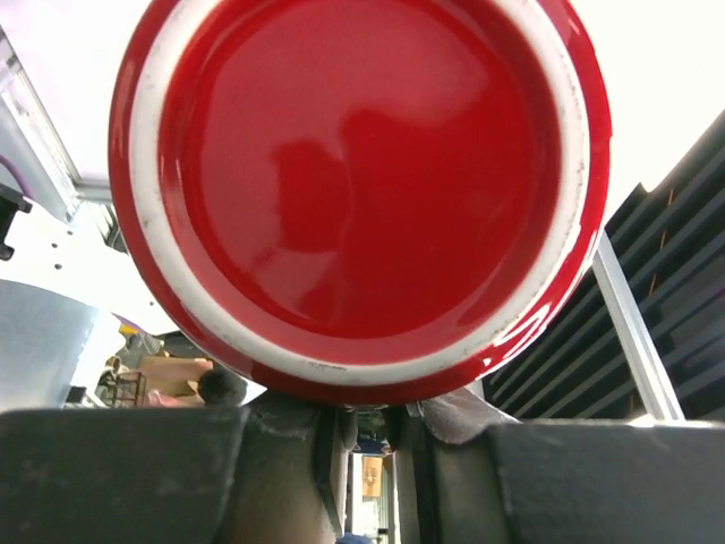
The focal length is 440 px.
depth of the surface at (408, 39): 9 cm.
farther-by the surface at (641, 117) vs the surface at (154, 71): 53 cm.
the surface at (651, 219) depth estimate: 212 cm.
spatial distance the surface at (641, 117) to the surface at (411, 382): 69 cm.
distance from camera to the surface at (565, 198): 8 cm.
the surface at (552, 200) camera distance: 9 cm.
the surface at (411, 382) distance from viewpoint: 9 cm.
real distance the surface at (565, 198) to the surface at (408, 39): 4 cm.
